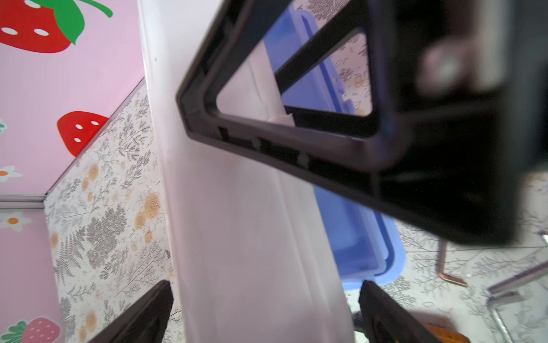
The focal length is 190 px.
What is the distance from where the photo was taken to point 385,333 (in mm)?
75

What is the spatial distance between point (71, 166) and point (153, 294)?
64.1 centimetres

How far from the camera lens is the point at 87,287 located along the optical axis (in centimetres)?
40.7

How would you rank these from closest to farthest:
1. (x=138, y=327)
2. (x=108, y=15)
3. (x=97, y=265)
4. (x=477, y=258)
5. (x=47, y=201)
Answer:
(x=138, y=327) < (x=477, y=258) < (x=108, y=15) < (x=97, y=265) < (x=47, y=201)

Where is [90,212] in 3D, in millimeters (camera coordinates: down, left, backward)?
(89, 431, -436)

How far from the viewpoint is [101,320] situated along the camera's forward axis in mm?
377

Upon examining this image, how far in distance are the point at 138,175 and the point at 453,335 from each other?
0.517m

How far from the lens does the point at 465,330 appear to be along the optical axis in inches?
7.42

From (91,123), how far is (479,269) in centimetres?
71.2

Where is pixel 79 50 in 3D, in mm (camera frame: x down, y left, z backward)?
(-204, 349, -344)

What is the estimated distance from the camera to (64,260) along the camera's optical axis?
0.452 metres

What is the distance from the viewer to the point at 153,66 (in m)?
0.089

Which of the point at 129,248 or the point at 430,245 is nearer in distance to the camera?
the point at 430,245

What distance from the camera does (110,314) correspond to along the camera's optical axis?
370 millimetres

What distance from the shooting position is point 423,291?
0.670 feet

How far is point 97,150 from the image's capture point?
17.96 inches

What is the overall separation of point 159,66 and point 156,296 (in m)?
0.095

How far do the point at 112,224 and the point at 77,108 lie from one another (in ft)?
0.813

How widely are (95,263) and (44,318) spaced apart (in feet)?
0.814

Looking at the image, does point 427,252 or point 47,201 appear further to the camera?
point 47,201

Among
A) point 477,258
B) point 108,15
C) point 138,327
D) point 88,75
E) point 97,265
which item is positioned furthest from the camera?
point 97,265

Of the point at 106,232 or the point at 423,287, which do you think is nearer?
the point at 423,287

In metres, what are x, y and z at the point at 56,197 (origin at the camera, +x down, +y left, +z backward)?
(0.064, 0.589, -0.501)
